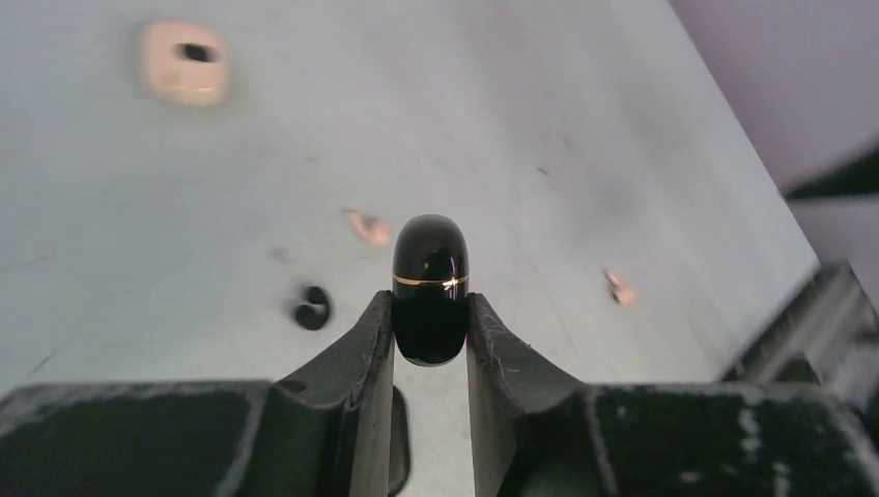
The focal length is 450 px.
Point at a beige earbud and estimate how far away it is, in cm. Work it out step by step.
Position in the image: (368, 228)
Endpoints: (348, 218), (388, 238)
Size in pixels = sqrt((388 - 348)^2 + (238 - 218)^2) = 45 px
True size: about 3.1 cm
Depth = focal length * true size / size in pixels = 450 * 3.1 / 45 = 31.0 cm
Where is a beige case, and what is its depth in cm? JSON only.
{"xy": [185, 62], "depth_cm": 26.1}
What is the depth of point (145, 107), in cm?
26.6
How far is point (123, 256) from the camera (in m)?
0.240
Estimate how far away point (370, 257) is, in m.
0.302
